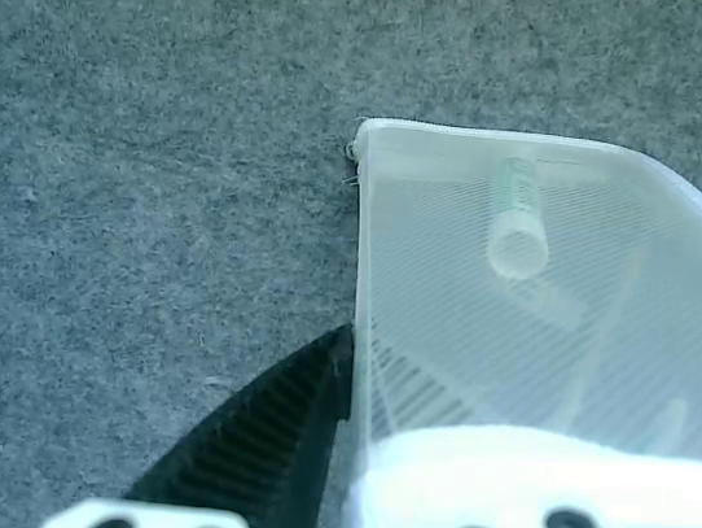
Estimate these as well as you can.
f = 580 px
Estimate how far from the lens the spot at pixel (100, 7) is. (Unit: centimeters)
25 centimeters

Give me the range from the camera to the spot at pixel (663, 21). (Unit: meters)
0.24 meters

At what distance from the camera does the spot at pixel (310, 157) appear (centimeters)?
25 centimeters

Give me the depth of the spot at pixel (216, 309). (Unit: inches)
10 inches

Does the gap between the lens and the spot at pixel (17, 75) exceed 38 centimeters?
no

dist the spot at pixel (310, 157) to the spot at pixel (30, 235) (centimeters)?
13 centimeters

